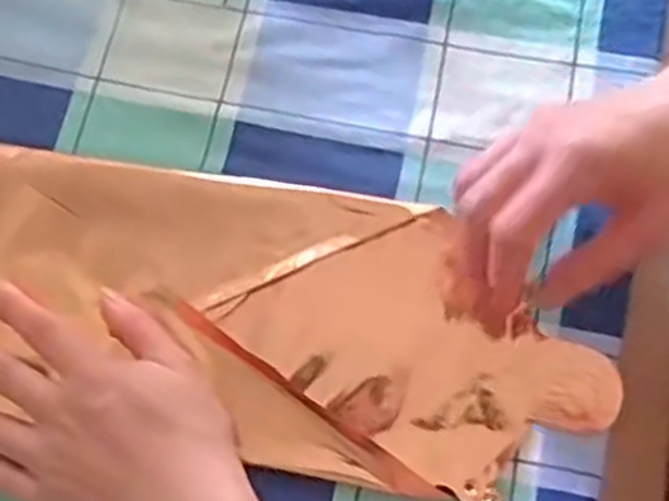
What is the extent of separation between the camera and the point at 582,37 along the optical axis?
44.2 centimetres

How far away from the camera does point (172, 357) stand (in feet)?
1.21

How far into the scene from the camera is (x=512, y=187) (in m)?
0.35

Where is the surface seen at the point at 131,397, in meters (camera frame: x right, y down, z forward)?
(-0.089, 0.064, 0.351)

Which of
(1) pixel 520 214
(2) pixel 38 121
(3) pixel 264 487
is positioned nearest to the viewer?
(1) pixel 520 214

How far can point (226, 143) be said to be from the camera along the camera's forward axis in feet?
1.37

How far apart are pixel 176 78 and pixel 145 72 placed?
0.057 ft

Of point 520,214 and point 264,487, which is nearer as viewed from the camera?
point 520,214

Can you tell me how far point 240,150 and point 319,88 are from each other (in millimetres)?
55

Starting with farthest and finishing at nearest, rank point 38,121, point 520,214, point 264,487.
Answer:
point 38,121
point 264,487
point 520,214

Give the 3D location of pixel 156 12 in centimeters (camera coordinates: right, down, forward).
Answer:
(-9.8, -13.1, 43.7)

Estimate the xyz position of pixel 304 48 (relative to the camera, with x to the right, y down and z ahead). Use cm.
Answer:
(-1.6, -10.9, 43.7)

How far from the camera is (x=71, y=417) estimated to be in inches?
13.86

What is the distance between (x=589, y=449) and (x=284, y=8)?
0.885 feet

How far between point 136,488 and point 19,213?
0.15 m

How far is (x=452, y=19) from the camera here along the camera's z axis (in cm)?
44.1

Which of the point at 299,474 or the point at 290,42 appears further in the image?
the point at 290,42

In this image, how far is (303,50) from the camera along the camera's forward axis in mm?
437

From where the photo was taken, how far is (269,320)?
1.312 feet

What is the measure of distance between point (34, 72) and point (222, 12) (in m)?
0.11

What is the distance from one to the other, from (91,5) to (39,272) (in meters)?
0.15

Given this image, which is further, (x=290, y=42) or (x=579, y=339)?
(x=290, y=42)

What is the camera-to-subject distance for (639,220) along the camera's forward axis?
36.4 cm
